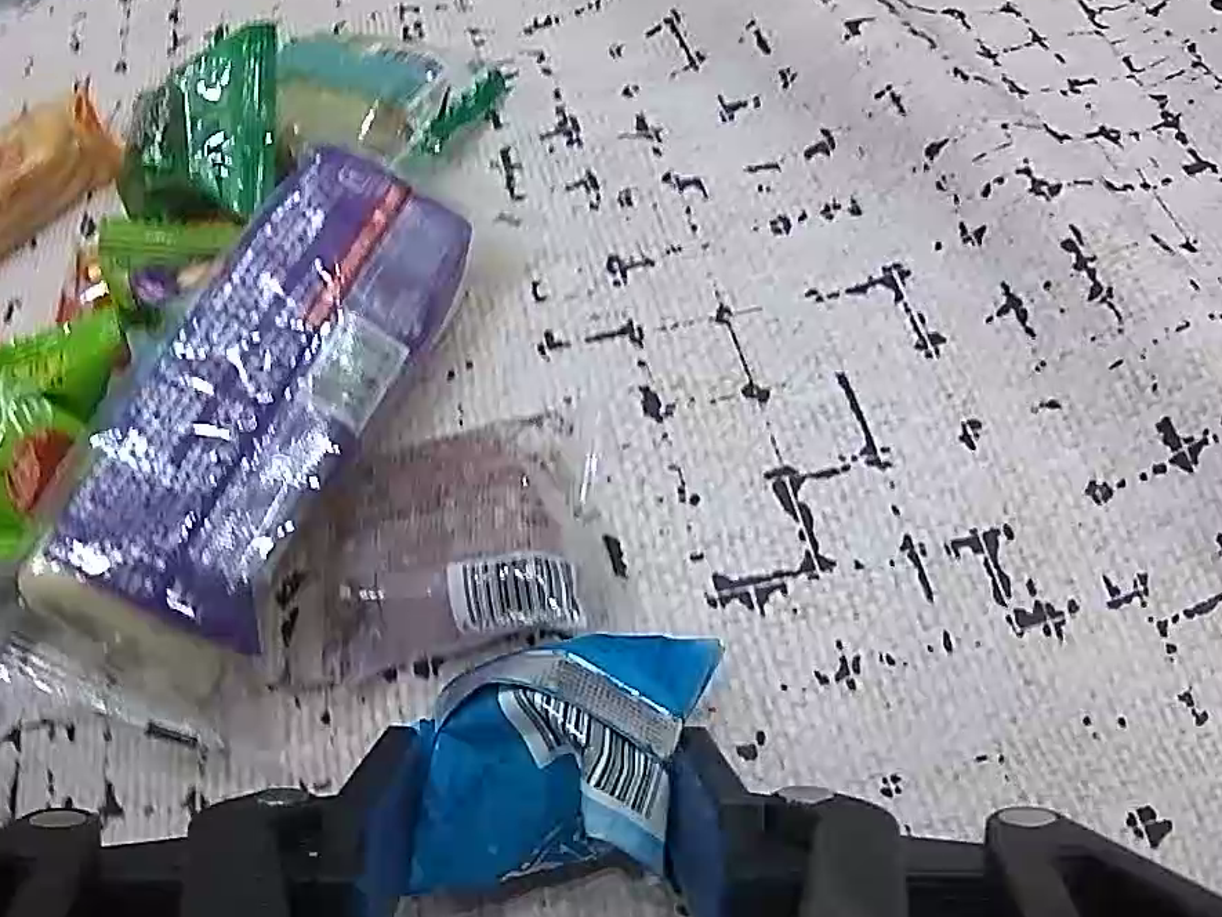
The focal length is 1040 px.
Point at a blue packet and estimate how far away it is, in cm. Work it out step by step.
Position in the image: (554, 742)
Opposite edges: (565, 641), (565, 866)
Size in the image = 866 - 641 = 225 px
Actual size ≈ 3.0 cm
Distance from the camera = focal length * actual size / size in the image = 1040 * 3.0 / 225 = 13.9 cm
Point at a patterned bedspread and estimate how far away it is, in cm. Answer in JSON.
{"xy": [1113, 419], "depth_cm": 18.1}
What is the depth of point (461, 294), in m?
0.230
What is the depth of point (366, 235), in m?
0.198
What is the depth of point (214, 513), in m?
0.167
